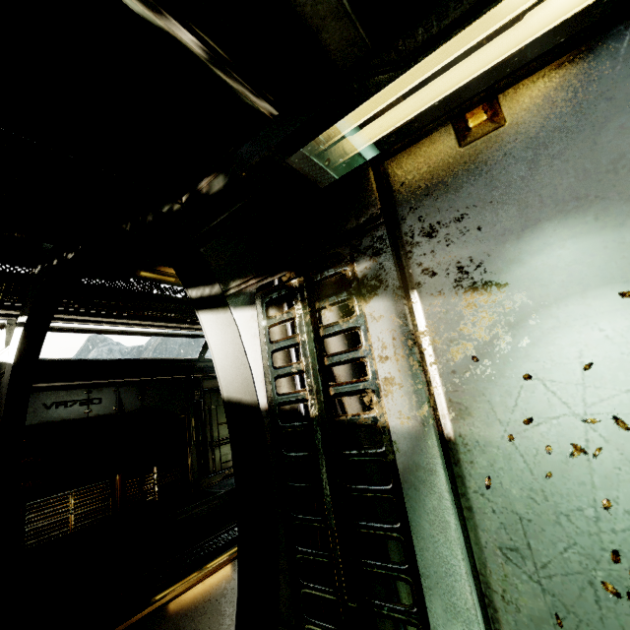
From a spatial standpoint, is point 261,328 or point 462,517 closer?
point 462,517

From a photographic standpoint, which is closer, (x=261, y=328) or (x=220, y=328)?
(x=261, y=328)

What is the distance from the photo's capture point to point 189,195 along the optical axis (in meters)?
2.06

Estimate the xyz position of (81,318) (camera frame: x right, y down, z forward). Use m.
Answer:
(-3.87, 0.06, 5.21)

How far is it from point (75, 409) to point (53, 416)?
1.12 ft

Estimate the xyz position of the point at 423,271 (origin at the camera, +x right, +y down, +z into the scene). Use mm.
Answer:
(388, -156, 1124)

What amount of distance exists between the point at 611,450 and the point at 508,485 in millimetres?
271

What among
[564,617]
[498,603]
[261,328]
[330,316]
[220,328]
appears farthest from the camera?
[220,328]

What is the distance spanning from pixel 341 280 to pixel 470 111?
0.73m

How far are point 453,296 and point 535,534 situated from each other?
705 mm

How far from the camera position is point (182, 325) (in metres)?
6.59

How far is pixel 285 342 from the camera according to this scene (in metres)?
1.48

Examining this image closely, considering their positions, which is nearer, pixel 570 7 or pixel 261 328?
pixel 570 7

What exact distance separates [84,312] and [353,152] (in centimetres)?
547

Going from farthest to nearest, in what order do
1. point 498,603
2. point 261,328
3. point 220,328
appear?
point 220,328 → point 261,328 → point 498,603

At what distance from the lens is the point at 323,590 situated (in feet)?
4.06

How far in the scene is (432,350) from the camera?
1.08 m

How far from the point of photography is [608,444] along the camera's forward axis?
799mm

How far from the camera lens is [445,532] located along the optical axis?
975 millimetres

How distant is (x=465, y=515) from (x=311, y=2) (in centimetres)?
146

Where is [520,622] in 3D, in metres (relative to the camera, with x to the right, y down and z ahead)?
(0.57, 0.85, 0.87)

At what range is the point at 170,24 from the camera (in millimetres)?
1012

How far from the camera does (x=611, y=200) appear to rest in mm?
842
